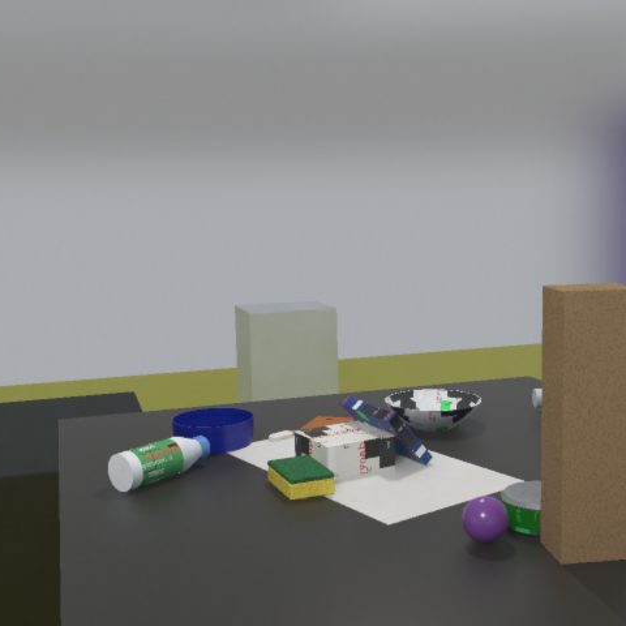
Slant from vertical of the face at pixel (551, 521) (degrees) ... 0
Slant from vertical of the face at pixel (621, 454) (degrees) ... 0
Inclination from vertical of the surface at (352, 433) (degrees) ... 90
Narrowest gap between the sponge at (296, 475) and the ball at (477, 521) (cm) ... 19.4
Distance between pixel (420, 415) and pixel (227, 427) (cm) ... 27.7
